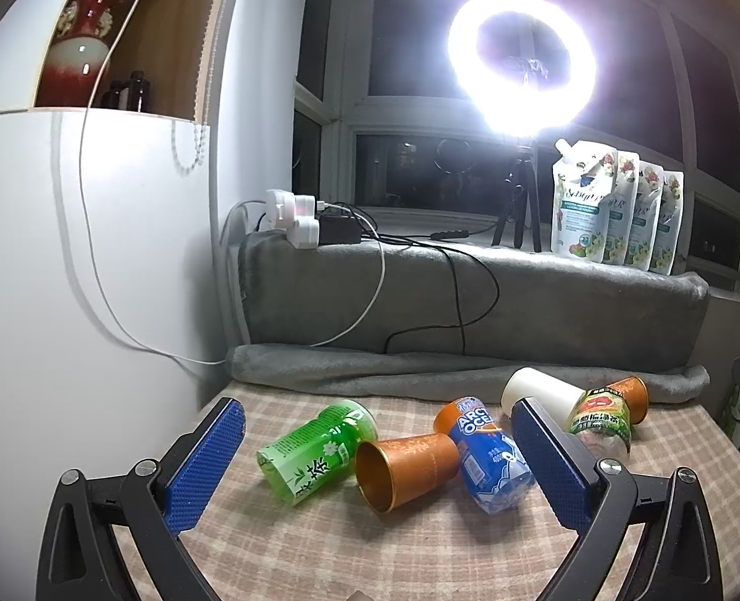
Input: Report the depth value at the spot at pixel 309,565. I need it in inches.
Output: 7.4 in.
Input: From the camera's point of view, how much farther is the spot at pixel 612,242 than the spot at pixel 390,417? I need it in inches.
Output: 2.9 in.
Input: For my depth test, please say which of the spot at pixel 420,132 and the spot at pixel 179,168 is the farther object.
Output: The spot at pixel 420,132.
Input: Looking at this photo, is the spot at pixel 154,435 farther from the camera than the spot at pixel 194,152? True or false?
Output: False.
